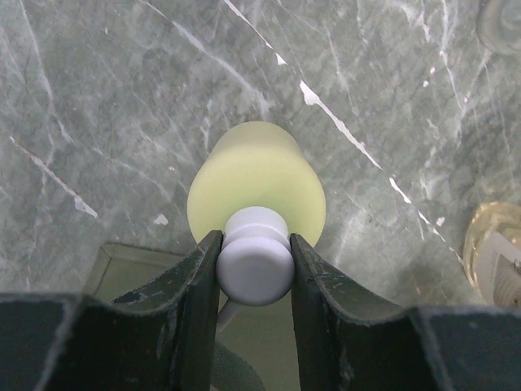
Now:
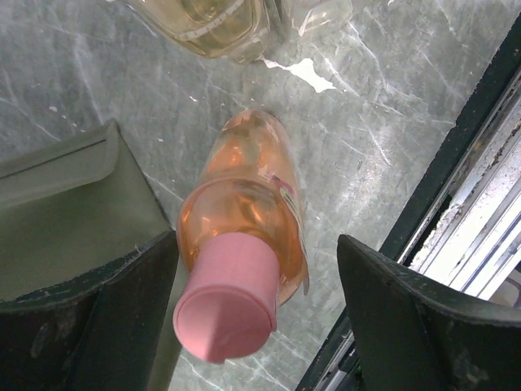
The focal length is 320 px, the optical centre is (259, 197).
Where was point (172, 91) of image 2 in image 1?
[406, 279]
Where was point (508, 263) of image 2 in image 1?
out of view
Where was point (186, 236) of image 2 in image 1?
moved
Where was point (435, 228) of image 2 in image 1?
out of view
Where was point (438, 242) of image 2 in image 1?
out of view
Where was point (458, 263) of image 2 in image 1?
out of view
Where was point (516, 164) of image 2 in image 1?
out of view
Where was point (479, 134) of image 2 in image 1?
out of view
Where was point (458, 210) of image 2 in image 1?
out of view
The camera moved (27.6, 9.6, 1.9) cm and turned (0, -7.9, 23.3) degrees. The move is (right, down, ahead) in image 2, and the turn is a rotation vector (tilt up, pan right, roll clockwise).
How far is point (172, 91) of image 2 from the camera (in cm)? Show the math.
Match in image 1: (406, 279)
Lens distortion: small
With the camera's turn undone = (406, 279) rotated by (0, 7.9, -23.3) degrees = (485, 206)
Parallax in x = 485 − 172 = 313 px
Pixels from centre = 485 − 259 = 226 px
Depth = (focal length × move right − pixels from centre × move ahead) / parallax = (320 × 27.6 − 226 × 1.9) / 313 = (8832 − 429.4) / 313 = 8402.6 / 313 = 26.8 cm
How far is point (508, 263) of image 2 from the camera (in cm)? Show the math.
Match in image 1: out of view, so can't triangulate
Estimated depth ≈ 29.7 cm
